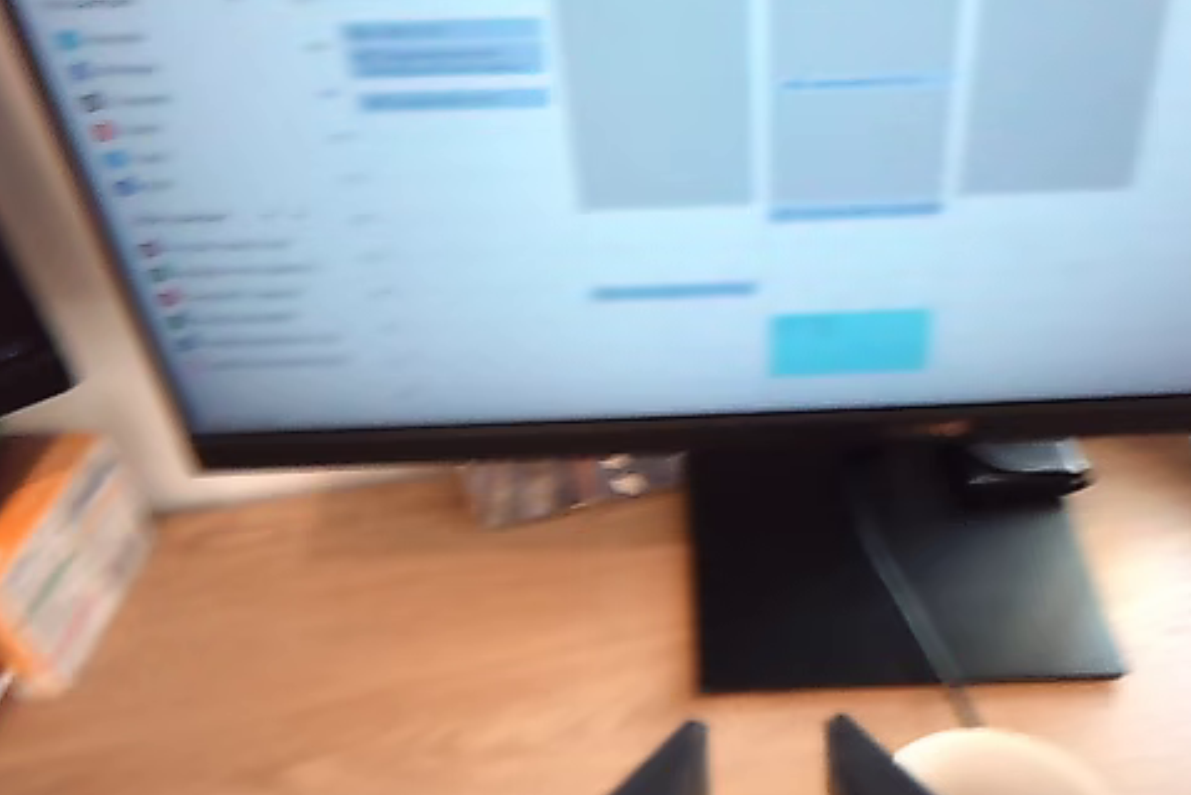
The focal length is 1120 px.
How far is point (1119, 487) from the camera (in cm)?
57.9
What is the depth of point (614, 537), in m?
0.560
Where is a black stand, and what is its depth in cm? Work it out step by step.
Location: (796, 606)
Edges: (697, 571), (1080, 557)
Size in the image = √((1080 - 697)² + (571 - 557)²) = 383 px
True size ≈ 18.2 cm
Distance from the camera = focal length · true size / size in the image = 1120 · 18.2 / 383 = 53.2 cm
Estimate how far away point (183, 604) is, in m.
0.534
